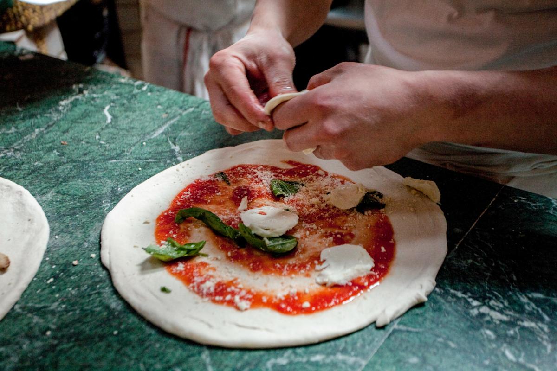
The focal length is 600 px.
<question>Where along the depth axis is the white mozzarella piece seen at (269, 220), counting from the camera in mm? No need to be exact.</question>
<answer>555mm.</answer>
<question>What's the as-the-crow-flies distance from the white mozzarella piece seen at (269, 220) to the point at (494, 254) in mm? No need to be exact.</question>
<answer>207mm.</answer>
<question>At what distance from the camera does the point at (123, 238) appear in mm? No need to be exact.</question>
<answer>551mm.</answer>
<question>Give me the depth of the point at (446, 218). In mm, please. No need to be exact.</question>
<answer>592mm.</answer>
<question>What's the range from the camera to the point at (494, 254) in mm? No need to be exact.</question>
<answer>549mm.</answer>
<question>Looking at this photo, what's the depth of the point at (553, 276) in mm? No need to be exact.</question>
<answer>528mm.</answer>
